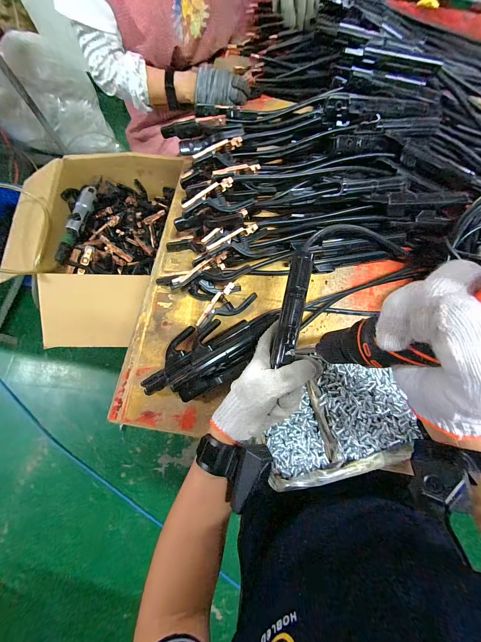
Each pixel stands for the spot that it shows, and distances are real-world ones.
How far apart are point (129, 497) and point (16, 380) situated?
2.560 ft

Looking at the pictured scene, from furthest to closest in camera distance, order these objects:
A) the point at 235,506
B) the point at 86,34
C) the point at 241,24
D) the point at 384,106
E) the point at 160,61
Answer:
the point at 241,24 > the point at 160,61 > the point at 86,34 > the point at 384,106 > the point at 235,506

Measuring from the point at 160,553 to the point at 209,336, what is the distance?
0.27 metres

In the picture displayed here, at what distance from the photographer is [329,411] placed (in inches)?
13.63

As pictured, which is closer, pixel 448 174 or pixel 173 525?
pixel 173 525

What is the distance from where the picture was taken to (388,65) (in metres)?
0.47

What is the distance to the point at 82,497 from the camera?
1089 mm

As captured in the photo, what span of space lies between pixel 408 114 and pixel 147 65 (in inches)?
21.85

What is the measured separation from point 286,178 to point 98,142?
1478 mm

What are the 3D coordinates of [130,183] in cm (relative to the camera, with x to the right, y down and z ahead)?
(-34.3, -42.8, 74.4)

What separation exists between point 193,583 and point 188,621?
2.7cm

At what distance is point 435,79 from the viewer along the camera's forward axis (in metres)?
0.49

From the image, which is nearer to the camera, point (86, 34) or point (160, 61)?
point (86, 34)

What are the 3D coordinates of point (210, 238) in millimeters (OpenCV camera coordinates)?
(-50, -136, 395)

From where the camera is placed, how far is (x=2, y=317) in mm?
1151

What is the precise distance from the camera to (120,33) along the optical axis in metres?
0.50

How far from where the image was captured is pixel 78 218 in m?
0.62

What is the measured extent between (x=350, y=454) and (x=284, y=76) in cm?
77.4

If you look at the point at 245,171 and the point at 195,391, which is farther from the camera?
the point at 245,171

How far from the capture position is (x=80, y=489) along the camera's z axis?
1.08 meters

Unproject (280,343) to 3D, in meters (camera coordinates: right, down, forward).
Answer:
(0.053, 0.030, 0.313)

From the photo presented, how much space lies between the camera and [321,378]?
1.199 ft

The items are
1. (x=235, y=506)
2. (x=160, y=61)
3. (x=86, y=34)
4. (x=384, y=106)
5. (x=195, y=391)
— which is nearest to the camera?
(x=235, y=506)
